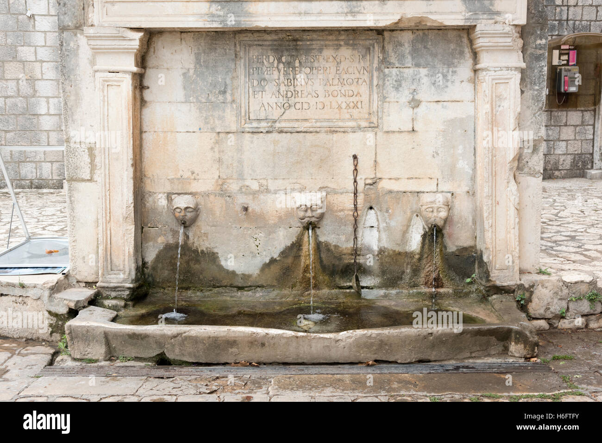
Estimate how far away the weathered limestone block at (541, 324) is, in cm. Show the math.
Opposite edges: (532, 325), (549, 324)
Physical size: about 14.6 cm
Size in pixels = sqrt((549 - 532)^2 + (325 - 324)^2) = 17 px
Focal length: about 620 px
Depth = focal length * physical size / size in pixels = 620 * 14.6 / 17 = 532.5 cm
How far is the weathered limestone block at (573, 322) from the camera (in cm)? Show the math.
Opposite edges: (558, 324), (586, 322)
Physical size: about 25.1 cm
Size in pixels = sqrt((586 - 558)^2 + (324 - 322)^2) = 28 px
Depth = focal length * physical size / size in pixels = 620 * 25.1 / 28 = 555.8 cm
